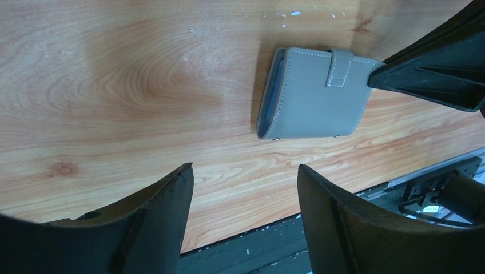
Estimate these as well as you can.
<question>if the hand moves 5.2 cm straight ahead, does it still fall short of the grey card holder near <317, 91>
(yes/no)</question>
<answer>yes</answer>
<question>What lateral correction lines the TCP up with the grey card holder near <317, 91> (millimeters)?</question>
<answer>right: 58</answer>
